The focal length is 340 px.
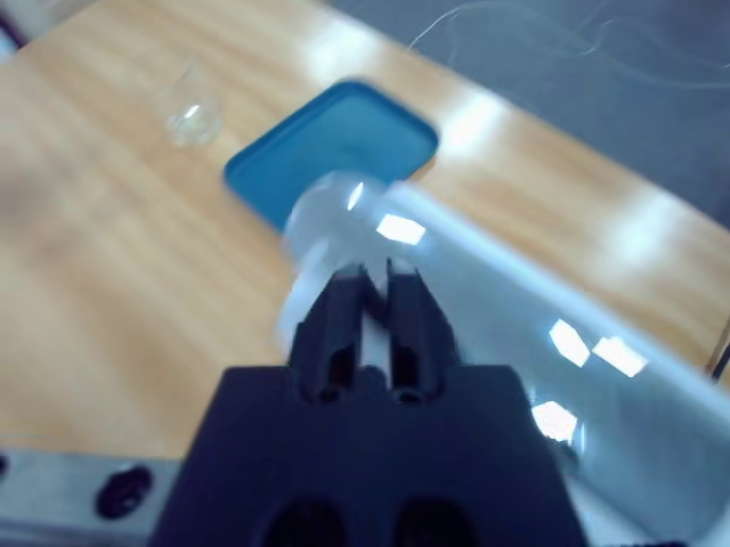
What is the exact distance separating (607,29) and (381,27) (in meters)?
1.115

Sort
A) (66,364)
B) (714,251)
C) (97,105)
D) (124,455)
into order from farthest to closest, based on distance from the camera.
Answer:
(97,105) → (714,251) → (66,364) → (124,455)

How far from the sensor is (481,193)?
1.282 ft

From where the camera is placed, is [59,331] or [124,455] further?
[59,331]

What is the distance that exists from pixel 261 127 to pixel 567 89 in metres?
1.587

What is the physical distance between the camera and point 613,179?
15.60 inches

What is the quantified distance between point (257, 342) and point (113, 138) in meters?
0.338

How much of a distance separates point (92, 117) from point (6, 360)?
318 mm

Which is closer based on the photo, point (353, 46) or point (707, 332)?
point (707, 332)

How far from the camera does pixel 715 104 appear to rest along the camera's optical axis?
4.737 ft

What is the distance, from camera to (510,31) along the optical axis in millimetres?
1612

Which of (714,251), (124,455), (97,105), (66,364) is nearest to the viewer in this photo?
(124,455)

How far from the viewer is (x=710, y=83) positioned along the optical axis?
4.891ft

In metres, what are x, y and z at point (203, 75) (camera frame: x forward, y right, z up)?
(0.460, -0.233, 0.293)

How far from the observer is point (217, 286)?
0.352 meters

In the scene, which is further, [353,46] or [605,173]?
[353,46]

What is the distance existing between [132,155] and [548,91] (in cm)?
164.7

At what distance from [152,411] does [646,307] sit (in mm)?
491

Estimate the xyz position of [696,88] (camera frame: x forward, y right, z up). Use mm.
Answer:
(1477, 1471, 918)

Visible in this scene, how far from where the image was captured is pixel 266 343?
0.331m

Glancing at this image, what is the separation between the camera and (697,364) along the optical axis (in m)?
0.320

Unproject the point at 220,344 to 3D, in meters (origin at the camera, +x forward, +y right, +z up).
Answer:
(0.332, -0.150, -0.054)

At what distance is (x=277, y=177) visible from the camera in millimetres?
397
